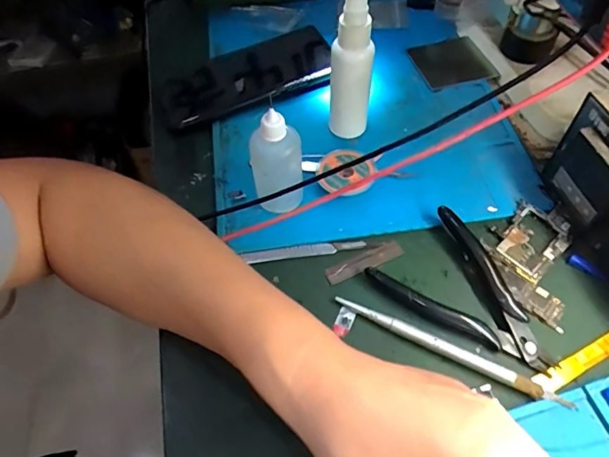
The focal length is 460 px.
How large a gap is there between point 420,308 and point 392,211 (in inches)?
2.94

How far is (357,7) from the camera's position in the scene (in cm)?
29.1

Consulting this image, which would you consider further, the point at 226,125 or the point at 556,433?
the point at 226,125

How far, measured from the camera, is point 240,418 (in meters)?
0.256

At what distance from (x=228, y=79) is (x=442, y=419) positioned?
1.313 ft

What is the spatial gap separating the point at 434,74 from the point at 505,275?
208 millimetres

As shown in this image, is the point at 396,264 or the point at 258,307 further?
the point at 396,264

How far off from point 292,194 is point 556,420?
0.205 m

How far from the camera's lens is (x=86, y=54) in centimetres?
79.7

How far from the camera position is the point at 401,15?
0.465 meters

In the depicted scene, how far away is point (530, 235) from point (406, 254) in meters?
0.088

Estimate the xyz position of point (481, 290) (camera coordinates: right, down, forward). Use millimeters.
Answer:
(115, 40, 298)

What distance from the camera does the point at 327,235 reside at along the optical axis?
1.066ft

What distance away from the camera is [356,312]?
11.54 inches

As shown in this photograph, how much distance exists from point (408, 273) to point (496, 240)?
0.228 ft

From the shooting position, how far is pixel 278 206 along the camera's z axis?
1.050ft

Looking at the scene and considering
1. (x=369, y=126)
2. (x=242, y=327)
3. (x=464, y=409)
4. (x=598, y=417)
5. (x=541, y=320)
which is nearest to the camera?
(x=464, y=409)

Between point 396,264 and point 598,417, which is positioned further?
point 396,264

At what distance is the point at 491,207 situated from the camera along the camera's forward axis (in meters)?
0.334

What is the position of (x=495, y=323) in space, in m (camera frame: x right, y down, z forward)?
(0.118, 0.059, 0.283)

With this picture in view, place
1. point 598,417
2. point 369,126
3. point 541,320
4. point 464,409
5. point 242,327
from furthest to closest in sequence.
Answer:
point 369,126
point 541,320
point 598,417
point 242,327
point 464,409

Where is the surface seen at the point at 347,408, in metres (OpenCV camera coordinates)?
(0.019, 0.078, 0.197)

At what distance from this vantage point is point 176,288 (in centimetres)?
24.2
